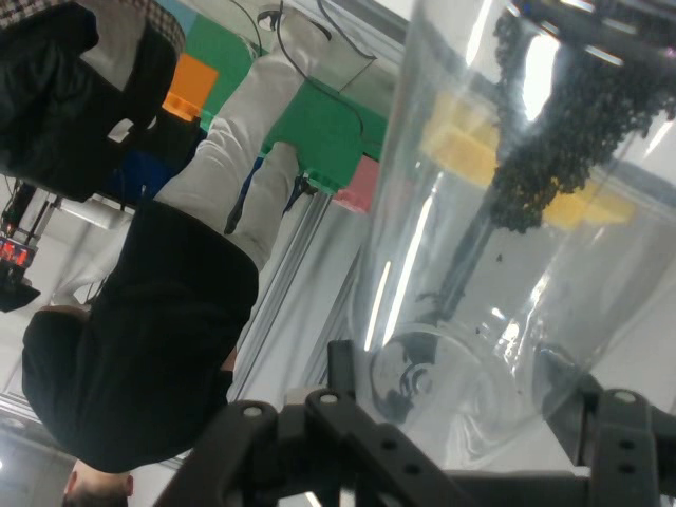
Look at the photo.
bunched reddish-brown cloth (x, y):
not in this picture
point (102, 390) camera depth:
1.37 meters
point (41, 461) vs point (139, 52) depth delta:
2.31 meters
